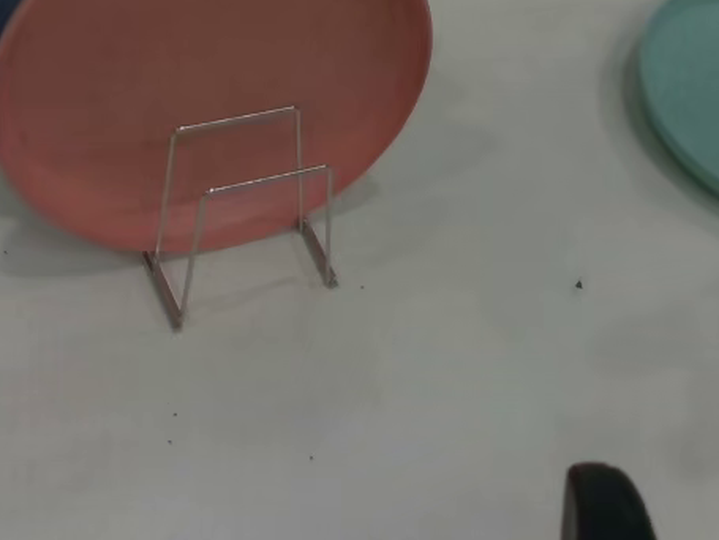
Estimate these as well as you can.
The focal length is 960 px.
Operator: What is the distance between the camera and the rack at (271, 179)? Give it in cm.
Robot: 50.9 cm
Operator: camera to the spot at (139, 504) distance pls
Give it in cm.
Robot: 44.1 cm
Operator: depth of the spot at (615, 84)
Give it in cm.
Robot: 62.8 cm
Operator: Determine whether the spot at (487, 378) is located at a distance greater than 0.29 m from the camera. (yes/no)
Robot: yes
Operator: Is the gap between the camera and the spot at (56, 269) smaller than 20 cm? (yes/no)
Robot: no
